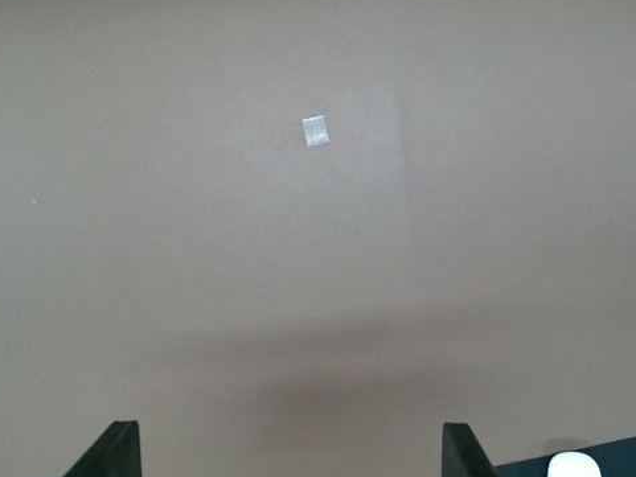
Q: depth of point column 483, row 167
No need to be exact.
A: It's about 0.55 m away.
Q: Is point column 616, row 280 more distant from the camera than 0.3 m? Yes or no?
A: yes
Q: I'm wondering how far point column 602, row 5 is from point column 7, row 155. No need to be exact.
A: I'd say 0.67 m.
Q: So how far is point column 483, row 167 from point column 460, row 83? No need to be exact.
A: Roughly 0.09 m.
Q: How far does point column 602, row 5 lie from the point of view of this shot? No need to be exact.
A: Roughly 0.53 m.
